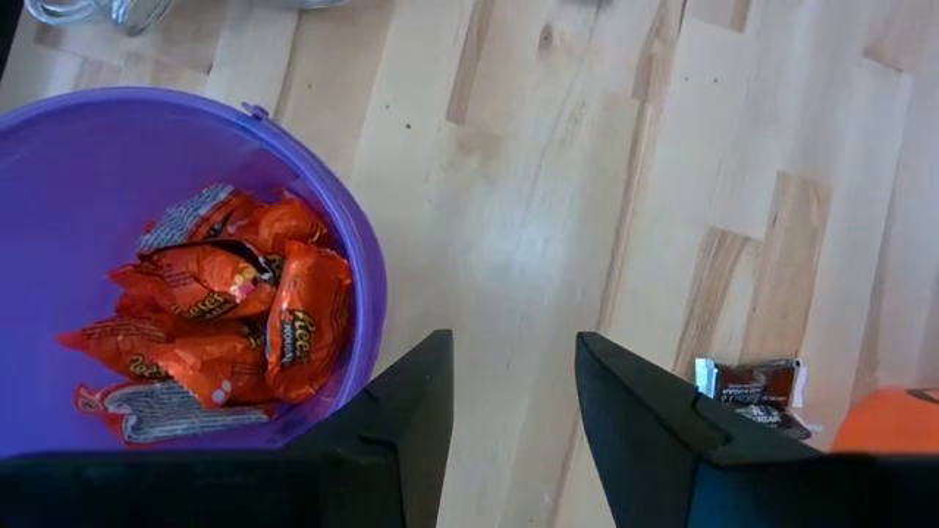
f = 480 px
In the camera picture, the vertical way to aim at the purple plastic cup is up.
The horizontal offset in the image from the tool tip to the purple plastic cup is 145 mm to the left.
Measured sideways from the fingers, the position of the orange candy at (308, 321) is 80 mm to the left.
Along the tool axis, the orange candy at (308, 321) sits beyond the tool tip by 85 mm.
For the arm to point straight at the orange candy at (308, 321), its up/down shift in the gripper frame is 35 mm down.
